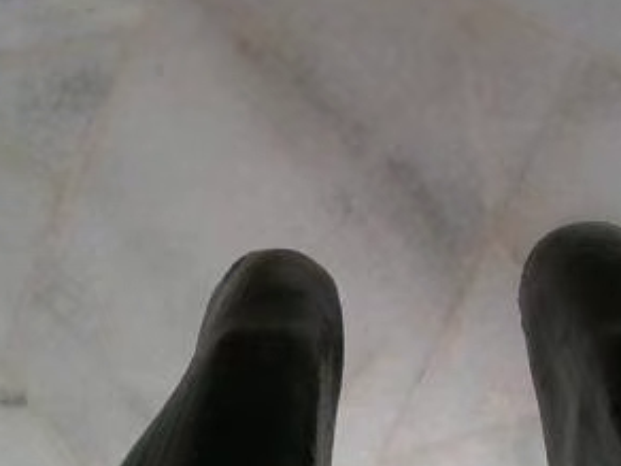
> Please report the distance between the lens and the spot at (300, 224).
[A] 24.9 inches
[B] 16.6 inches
A
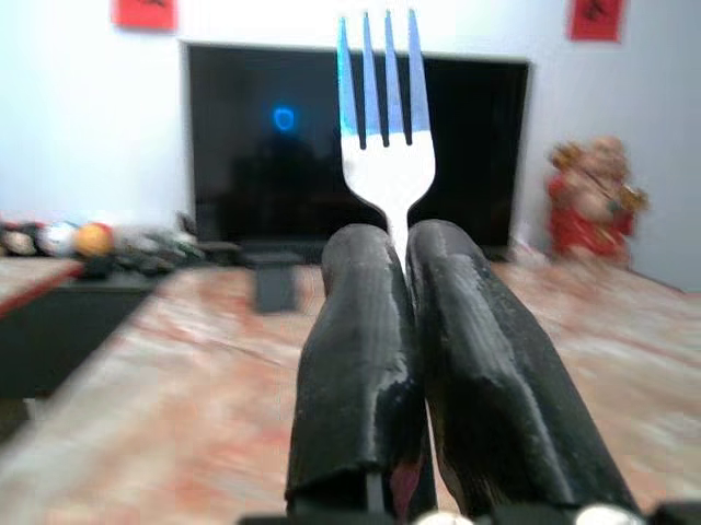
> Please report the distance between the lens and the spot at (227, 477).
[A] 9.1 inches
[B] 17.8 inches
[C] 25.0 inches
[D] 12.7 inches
D
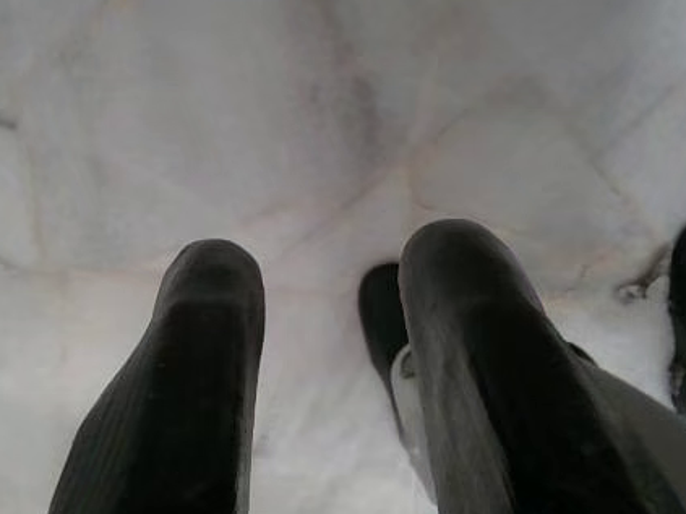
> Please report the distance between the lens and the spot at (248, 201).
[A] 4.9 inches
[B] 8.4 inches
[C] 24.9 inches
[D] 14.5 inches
C
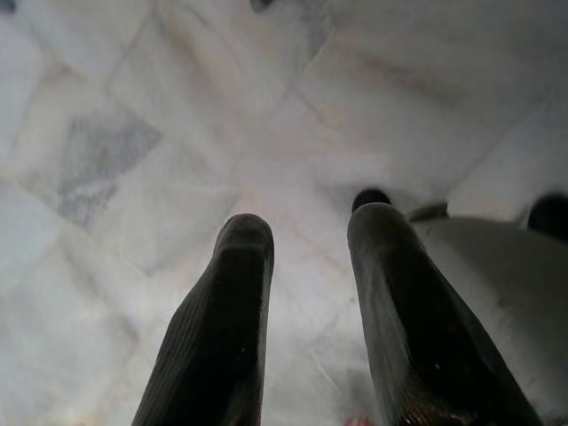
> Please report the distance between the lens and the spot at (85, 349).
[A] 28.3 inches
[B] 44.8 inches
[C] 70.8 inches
A
